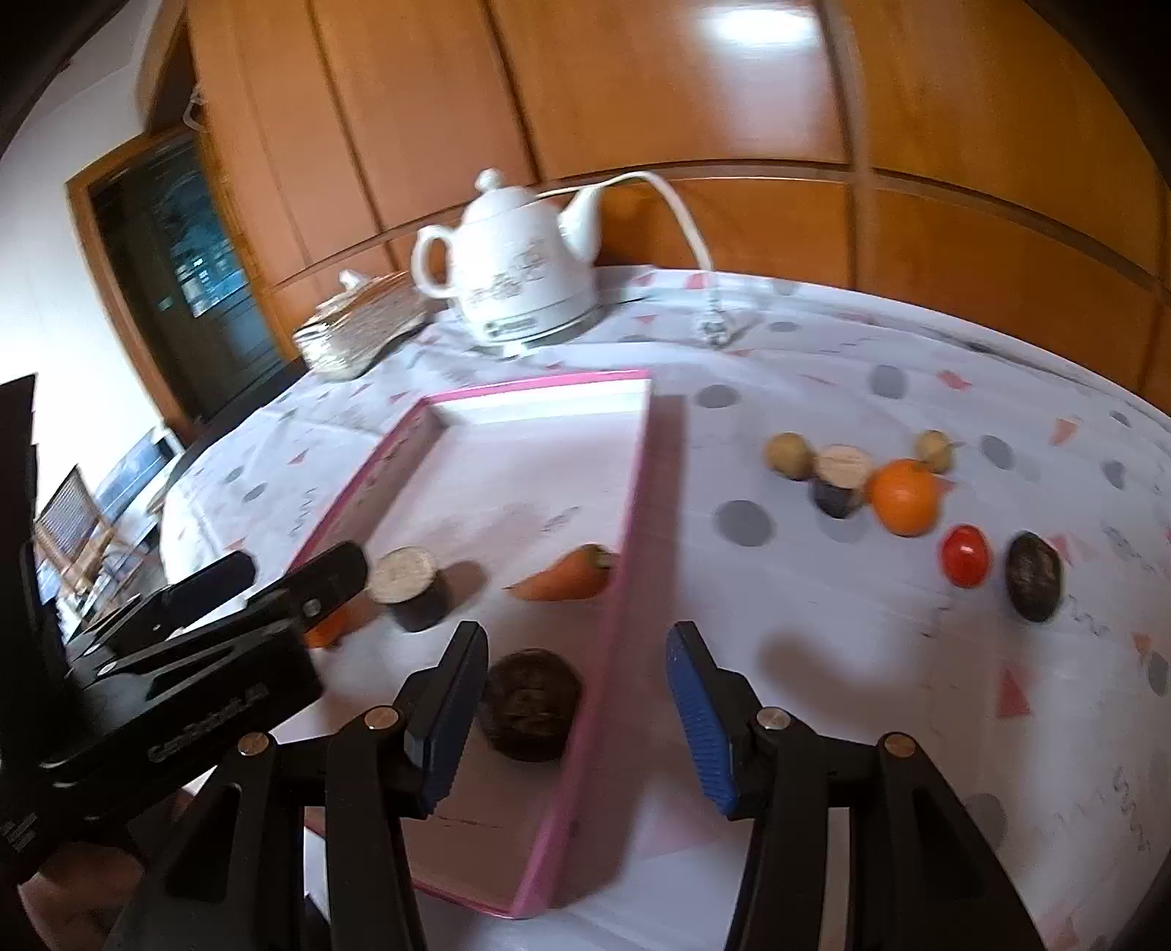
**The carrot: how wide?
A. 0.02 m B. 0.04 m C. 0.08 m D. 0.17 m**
A

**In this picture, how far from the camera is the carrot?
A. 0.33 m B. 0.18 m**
B

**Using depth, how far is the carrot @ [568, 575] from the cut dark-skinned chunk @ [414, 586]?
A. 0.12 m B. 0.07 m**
B

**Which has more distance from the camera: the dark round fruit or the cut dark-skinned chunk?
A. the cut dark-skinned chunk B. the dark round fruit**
A

